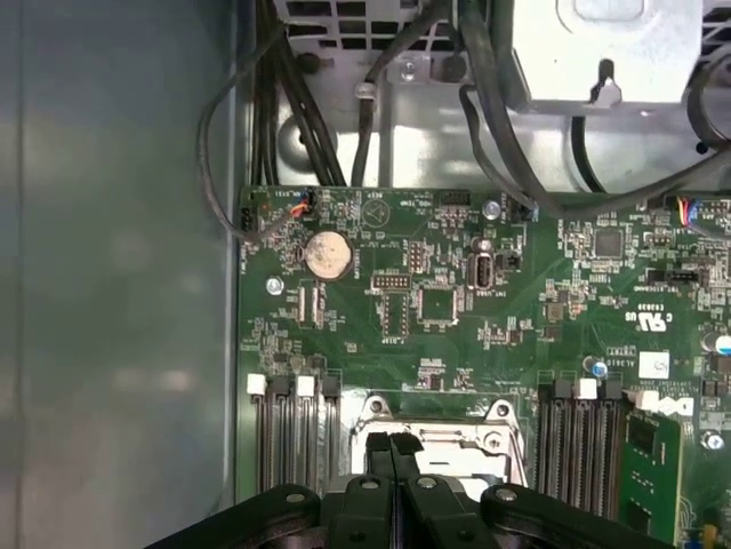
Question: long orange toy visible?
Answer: no

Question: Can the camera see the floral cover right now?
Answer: no

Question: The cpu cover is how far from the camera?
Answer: 19.4 cm

